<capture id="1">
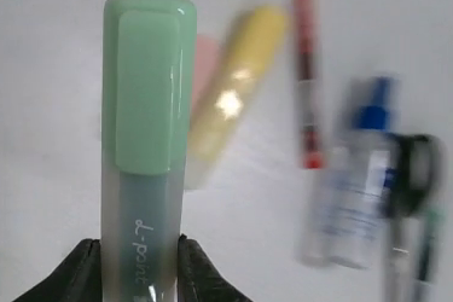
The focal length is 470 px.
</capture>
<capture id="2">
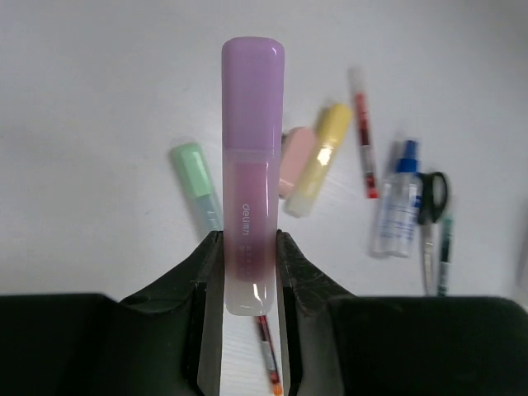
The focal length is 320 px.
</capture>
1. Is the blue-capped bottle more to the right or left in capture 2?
right
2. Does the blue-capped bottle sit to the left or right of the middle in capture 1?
right
